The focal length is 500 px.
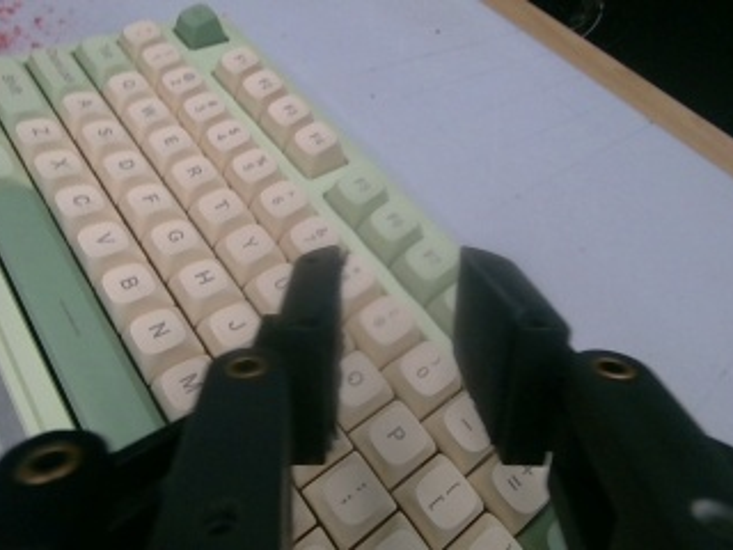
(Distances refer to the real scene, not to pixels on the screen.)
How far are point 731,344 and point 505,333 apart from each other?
0.674ft

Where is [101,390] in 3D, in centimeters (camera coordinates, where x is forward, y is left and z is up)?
(12.7, 6.8, -3.0)

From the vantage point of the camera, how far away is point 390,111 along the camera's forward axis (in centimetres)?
27.9

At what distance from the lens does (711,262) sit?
258mm

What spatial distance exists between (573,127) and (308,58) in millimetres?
168

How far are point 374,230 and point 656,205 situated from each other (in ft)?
0.632

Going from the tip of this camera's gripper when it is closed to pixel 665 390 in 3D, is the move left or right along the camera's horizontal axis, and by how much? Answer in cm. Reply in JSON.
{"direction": "right", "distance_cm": 3.3}

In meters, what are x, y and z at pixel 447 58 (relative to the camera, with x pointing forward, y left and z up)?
(0.329, -0.054, 0.143)

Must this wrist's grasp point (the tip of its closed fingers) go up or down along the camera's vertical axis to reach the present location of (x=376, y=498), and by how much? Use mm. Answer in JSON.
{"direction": "down", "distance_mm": 49}

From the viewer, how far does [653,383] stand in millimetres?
69

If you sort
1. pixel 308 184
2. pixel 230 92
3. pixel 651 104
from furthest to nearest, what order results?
pixel 651 104, pixel 230 92, pixel 308 184

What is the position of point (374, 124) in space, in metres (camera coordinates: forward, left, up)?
(0.269, -0.004, 0.081)

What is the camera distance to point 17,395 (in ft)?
0.427

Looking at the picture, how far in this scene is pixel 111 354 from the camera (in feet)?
0.437

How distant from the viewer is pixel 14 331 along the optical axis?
0.138 m

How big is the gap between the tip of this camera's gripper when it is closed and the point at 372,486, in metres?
0.049

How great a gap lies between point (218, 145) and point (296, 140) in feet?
0.095

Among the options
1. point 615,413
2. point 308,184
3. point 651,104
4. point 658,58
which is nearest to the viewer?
point 615,413

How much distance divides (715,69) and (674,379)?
155.7 cm

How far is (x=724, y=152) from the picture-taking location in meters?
0.362

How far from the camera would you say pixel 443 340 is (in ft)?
0.515

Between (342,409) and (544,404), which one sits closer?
(544,404)

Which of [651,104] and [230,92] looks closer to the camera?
[230,92]

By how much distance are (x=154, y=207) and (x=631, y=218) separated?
23.5 cm

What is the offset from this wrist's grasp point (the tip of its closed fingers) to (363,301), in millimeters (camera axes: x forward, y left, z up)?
(42, 8, -2)

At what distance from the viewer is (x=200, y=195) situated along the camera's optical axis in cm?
17.3

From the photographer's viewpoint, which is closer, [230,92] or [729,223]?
[230,92]
